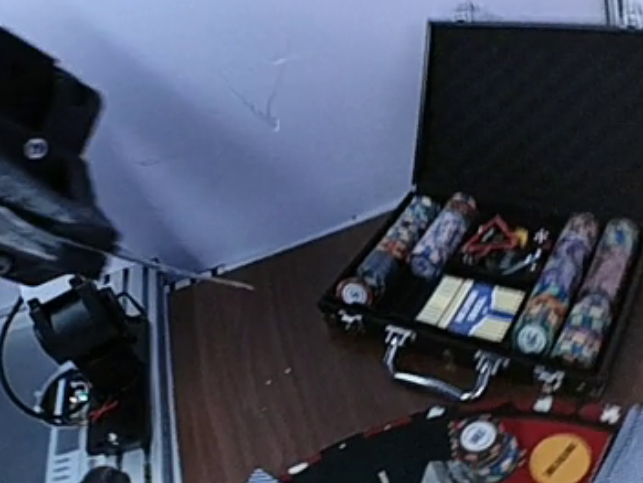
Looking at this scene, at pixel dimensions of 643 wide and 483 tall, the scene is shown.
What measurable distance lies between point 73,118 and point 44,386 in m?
0.573

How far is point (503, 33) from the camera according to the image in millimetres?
668

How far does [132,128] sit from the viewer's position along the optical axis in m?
0.730

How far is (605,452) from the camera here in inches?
17.62

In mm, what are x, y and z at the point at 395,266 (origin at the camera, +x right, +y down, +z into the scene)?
(78, 27, 657)

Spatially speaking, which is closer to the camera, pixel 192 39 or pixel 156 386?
pixel 156 386

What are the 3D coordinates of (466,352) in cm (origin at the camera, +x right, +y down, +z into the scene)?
(13.0, 10.0, 54.5)

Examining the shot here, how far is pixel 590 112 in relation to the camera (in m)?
0.620

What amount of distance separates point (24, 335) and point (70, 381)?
0.469 feet

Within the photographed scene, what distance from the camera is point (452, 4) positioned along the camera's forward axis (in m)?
0.732

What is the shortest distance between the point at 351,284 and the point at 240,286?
15.8cm

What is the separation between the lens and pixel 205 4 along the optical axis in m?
0.666

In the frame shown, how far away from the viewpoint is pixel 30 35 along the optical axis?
63.5cm

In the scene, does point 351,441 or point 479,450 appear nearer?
point 479,450

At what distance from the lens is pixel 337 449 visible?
526 millimetres

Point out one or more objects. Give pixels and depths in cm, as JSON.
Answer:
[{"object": "open black case", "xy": [532, 123], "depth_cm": 66.3}]

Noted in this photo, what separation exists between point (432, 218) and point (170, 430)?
1.192 feet

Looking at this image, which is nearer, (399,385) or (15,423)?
(399,385)
